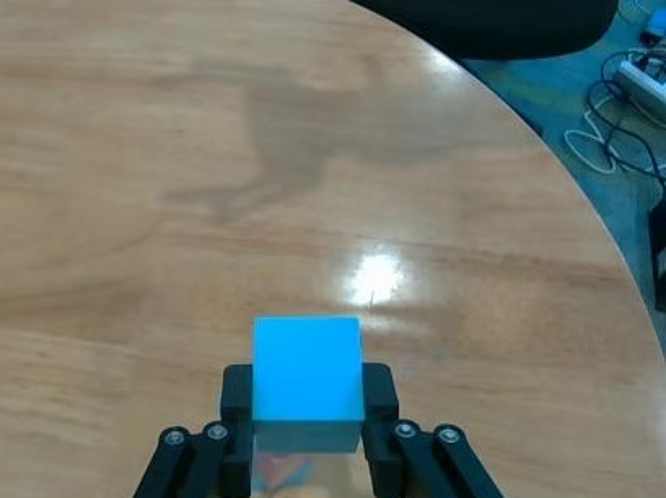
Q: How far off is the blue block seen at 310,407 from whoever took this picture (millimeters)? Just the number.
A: 164
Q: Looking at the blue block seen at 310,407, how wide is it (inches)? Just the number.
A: 1
